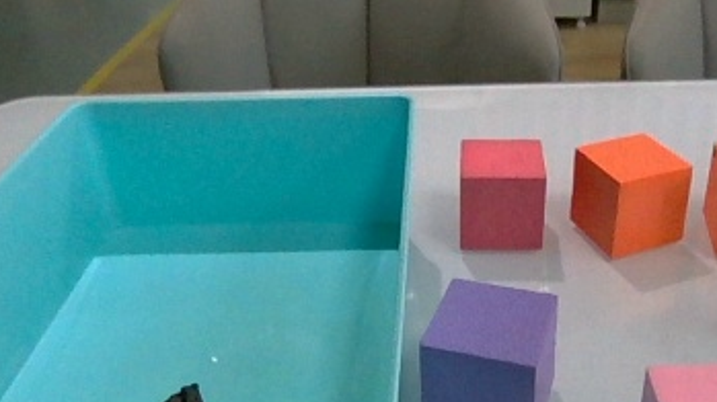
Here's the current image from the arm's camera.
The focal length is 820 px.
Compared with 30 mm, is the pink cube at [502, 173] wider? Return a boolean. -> True
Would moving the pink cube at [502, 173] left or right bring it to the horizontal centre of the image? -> left
